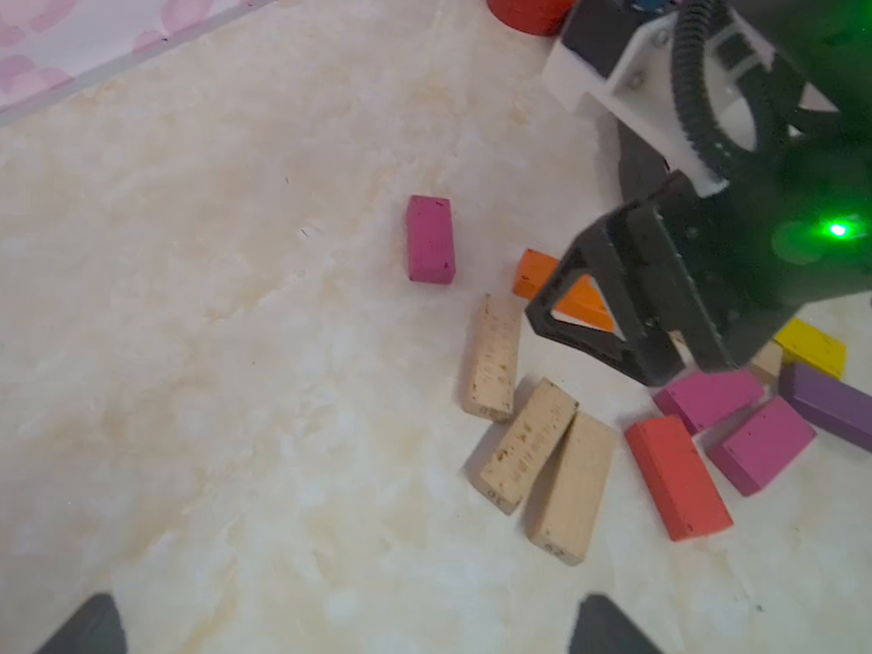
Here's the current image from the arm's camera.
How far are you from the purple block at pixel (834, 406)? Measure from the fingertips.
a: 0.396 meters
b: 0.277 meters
a
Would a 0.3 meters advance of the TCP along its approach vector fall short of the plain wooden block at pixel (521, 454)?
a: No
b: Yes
a
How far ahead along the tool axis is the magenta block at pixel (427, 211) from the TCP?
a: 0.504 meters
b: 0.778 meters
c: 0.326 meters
c
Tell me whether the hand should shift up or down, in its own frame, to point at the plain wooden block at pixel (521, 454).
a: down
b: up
a
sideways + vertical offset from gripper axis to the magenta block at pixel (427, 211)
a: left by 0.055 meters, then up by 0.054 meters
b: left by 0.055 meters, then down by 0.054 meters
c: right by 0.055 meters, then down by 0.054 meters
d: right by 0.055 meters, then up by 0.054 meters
c
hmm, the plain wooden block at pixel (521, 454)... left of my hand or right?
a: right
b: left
a
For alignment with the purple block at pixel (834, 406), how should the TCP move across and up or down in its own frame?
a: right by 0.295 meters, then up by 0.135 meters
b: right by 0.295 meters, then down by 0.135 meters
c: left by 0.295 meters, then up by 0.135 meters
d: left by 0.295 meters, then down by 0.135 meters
b
